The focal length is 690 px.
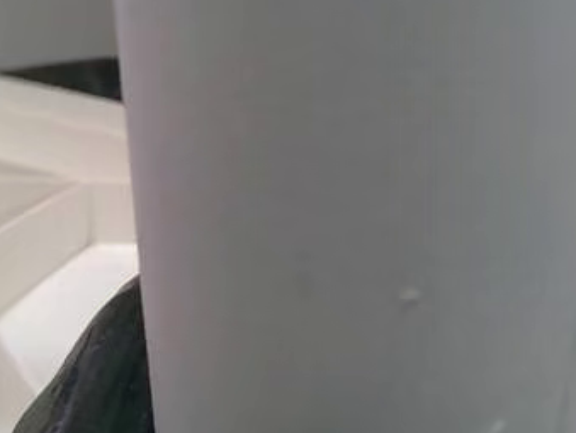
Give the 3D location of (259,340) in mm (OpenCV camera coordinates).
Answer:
(-2, 10, 53)

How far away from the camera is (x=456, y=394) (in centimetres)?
5.3

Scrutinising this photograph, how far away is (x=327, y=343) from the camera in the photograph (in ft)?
0.171

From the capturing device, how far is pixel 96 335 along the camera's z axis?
69 millimetres

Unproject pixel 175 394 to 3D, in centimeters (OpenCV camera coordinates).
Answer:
(-0.9, 1.5, 5.7)

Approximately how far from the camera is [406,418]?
53mm

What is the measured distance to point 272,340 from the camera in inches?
2.07

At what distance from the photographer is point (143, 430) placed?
0.192 ft

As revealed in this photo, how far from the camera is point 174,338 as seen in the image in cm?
5.7

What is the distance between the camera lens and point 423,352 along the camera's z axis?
0.172 feet

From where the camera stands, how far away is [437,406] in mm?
53

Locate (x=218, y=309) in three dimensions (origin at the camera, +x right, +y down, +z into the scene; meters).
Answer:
(-0.005, 0.007, 0.054)
